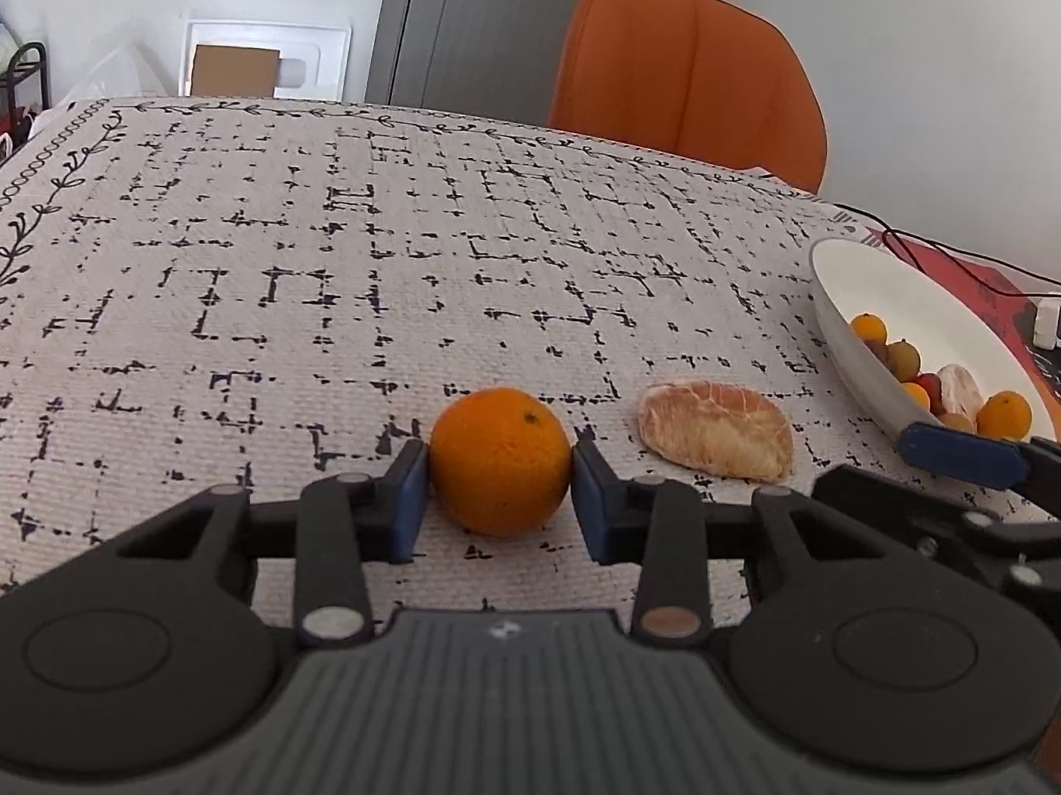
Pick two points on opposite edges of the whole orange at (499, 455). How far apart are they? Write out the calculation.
Actual size ≈ 4.0 cm
Edge pixels: (499, 387), (499, 536)
Size in the image = 536 − 387 = 149 px
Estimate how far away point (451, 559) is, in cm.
15.1
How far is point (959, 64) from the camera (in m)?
0.727
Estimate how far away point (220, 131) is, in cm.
31.9
